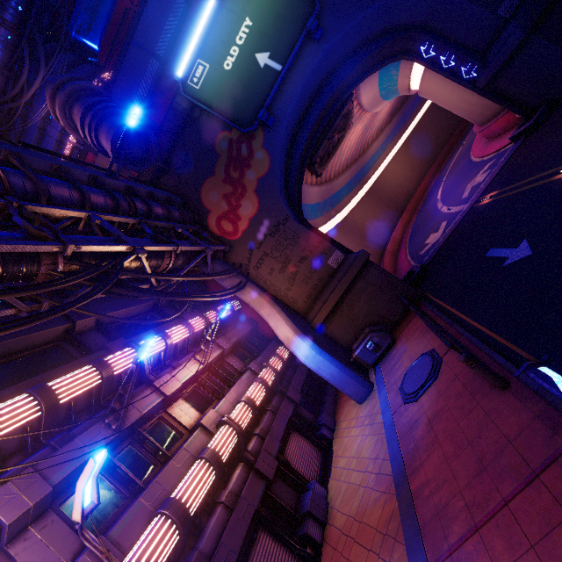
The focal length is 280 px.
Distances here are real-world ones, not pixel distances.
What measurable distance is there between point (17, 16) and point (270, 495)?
148ft

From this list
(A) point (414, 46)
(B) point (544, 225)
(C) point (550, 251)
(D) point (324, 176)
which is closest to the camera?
(C) point (550, 251)

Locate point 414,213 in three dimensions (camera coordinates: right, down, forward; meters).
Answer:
(19.32, -9.76, 40.81)

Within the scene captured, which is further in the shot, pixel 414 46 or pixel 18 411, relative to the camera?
pixel 414 46

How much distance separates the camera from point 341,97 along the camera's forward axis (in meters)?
19.8

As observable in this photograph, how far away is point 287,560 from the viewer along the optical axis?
332 inches

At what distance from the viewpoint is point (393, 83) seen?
23.6 m

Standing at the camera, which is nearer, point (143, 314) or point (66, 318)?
point (66, 318)

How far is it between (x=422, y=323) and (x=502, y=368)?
6.09 meters

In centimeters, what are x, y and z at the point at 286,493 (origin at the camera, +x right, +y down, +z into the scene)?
(21, 771, 1021)

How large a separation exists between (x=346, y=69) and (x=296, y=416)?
20.7 m

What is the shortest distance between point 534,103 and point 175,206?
22.0m

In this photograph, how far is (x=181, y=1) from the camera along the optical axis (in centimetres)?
1872

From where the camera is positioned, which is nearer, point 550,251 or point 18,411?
point 18,411

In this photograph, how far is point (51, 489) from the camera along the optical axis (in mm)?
6312

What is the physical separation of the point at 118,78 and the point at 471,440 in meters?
27.9

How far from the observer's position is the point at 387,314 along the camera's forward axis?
15789 mm

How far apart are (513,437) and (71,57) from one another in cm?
4729

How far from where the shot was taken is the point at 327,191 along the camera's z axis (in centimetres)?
3306

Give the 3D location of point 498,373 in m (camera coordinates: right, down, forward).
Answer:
(5.16, 2.20, 6.67)

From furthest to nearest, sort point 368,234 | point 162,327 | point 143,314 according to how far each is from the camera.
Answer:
1. point 368,234
2. point 143,314
3. point 162,327

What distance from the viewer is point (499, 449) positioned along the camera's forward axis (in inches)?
214

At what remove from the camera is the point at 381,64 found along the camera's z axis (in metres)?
19.0
